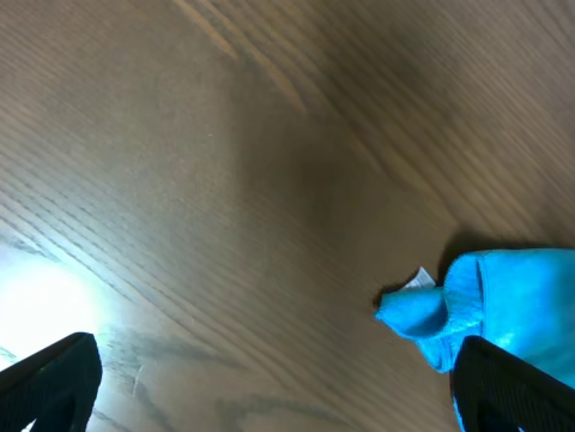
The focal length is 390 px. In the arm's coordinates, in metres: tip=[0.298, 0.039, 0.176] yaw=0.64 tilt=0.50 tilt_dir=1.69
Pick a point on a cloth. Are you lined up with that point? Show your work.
Cloth: pixel (543, 300)
Going straight down, the gripper lands at: (203, 256)
Gap right in the picture ≈ 0.293 m
Gap up in the picture ≈ -0.046 m
Picture right, in the arm's axes = (cos(yaw), sin(yaw)) = (cos(0.64), sin(0.64)) = (0.802, 0.597)
Picture up, in the arm's axes = (-sin(yaw), cos(yaw)) = (-0.597, 0.802)
Move = gap right × picture right + gap up × picture up = 0.293 × (0.802, 0.597) + (-0.046) × (-0.597, 0.802) = (0.262, 0.138) m
New position = tip + move = (0.298, 0.039) + (0.262, 0.138) = (0.560, 0.177) m
Length of the move = √(0.262² + 0.138²) = 0.296 m
Lined up (within 0.02 m)? 0.296 ≥ 0.02, so no
